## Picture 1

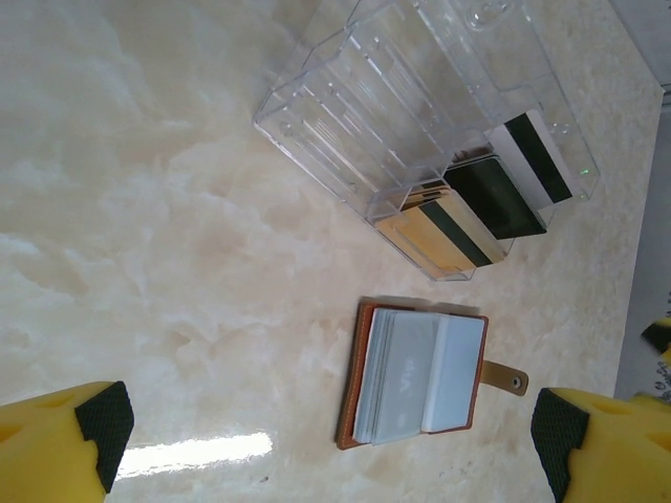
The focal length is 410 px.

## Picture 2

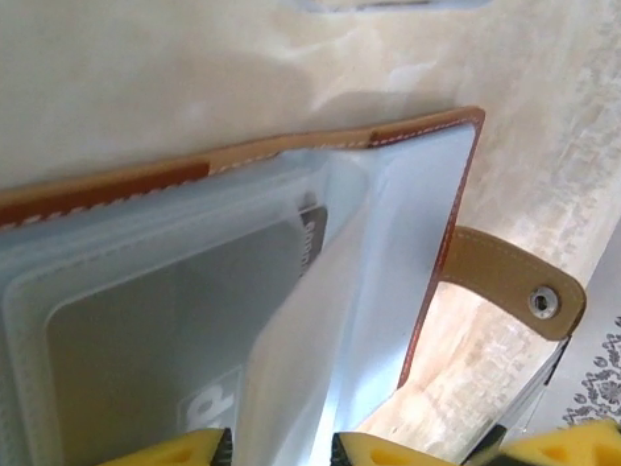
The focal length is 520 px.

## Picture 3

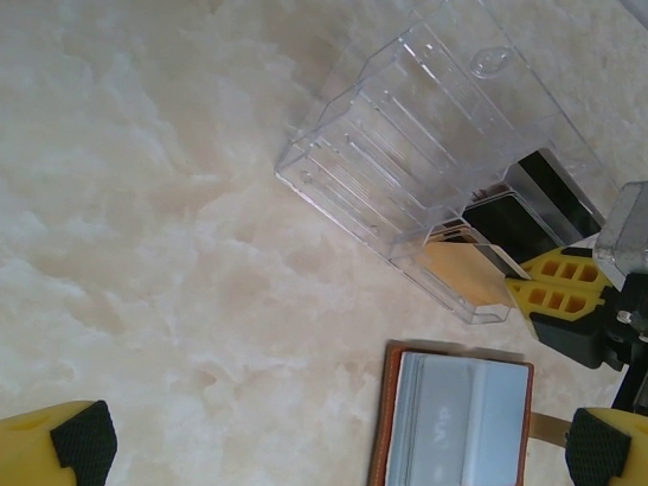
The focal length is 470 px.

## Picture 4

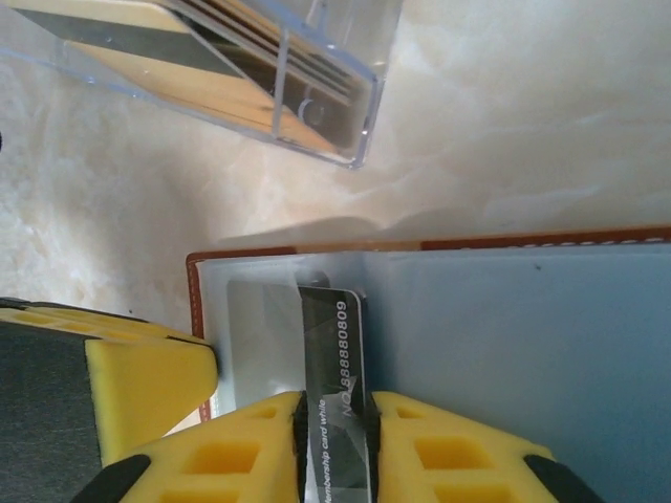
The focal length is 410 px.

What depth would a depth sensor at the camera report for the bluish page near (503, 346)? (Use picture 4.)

77 mm

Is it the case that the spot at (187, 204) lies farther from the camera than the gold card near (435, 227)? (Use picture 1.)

nope

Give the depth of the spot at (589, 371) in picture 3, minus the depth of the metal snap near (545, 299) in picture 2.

293 mm

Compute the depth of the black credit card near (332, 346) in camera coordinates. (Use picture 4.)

98 mm

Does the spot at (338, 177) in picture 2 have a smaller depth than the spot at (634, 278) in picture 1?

yep

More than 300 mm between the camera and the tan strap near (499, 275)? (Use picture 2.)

nope

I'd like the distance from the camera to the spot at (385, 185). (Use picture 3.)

321 mm

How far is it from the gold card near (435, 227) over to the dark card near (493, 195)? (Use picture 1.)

42 mm

